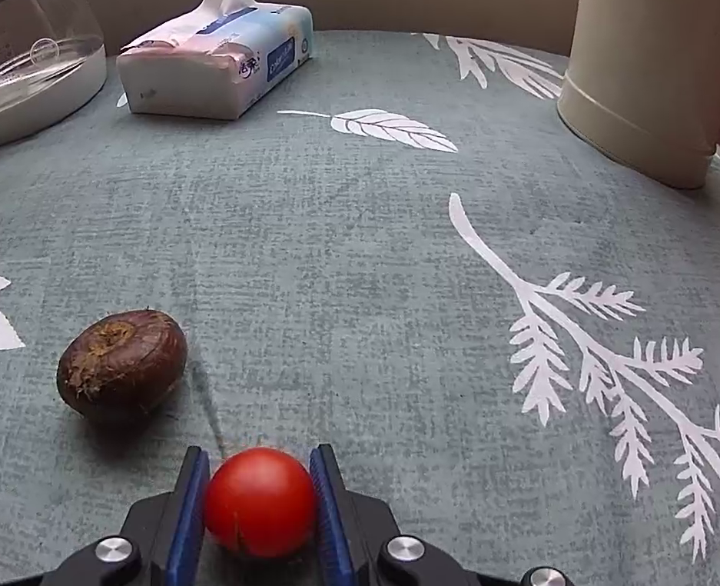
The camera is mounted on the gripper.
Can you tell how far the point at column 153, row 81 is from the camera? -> Maybe 264 mm.
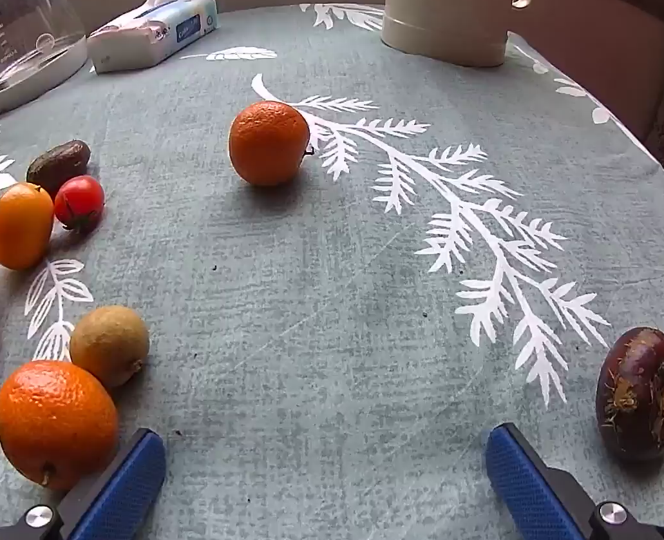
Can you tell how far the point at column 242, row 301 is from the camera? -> Maybe 139 mm.
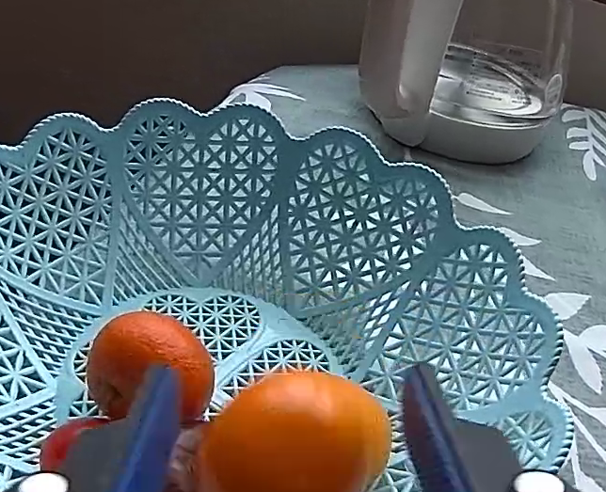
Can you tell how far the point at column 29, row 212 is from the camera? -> Maybe 204 mm.
